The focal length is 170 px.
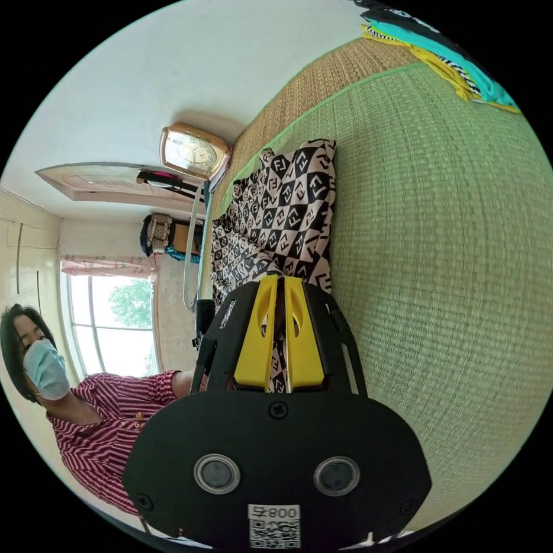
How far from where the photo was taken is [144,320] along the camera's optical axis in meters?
2.71

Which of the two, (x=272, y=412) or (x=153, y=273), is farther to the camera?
(x=153, y=273)

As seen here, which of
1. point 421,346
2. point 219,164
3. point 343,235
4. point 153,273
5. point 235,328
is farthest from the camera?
point 153,273

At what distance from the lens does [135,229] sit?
2385mm

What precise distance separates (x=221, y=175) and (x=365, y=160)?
2.513 ft

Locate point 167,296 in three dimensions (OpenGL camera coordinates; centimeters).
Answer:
(-207.8, -36.6, -275.8)

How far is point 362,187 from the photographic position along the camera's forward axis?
0.18 meters

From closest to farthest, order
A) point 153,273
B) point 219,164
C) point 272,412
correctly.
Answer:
point 272,412 < point 219,164 < point 153,273

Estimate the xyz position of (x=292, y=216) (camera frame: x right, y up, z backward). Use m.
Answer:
(0.025, 0.096, -0.258)

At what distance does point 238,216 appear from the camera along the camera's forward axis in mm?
491

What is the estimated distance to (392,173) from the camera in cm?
14.2

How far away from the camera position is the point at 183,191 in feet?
3.45

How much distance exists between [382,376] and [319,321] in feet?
0.45

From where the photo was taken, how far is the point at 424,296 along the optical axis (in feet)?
0.39

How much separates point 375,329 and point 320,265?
0.330ft

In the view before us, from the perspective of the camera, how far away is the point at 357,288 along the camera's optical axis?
0.18 metres

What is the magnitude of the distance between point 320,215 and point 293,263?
3.34 inches

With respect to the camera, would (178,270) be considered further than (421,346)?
Yes

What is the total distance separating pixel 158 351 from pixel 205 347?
3852 millimetres

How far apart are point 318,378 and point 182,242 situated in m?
2.46

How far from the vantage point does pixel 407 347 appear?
125mm

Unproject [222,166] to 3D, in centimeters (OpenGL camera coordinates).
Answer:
(-26.5, 54.6, -70.4)

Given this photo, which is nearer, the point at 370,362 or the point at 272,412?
the point at 272,412
